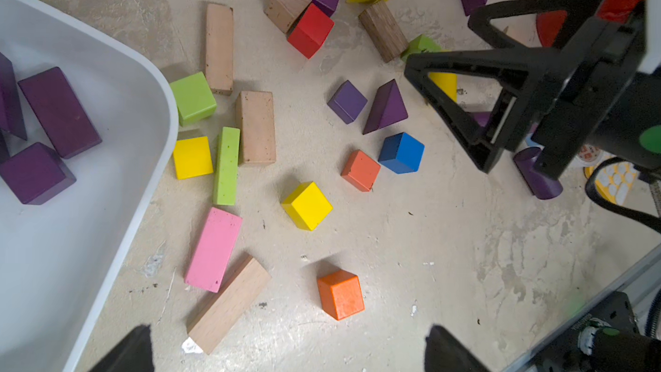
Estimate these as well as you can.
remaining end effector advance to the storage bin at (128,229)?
around 9.3 cm

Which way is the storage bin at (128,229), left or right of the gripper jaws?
left

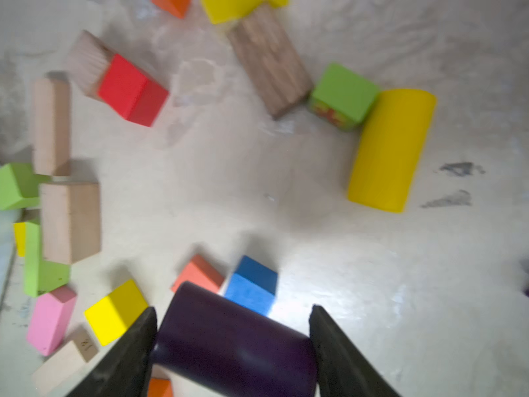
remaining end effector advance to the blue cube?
around 3.9 cm

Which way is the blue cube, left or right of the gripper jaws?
right

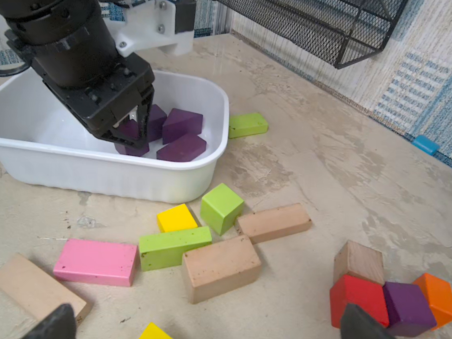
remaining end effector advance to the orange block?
around 9.2 cm

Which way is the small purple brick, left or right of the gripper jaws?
right

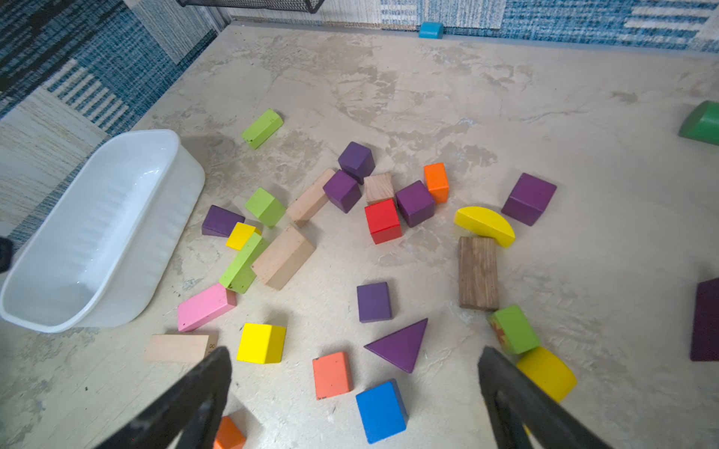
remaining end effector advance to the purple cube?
around 11.7 cm

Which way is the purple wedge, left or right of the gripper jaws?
right

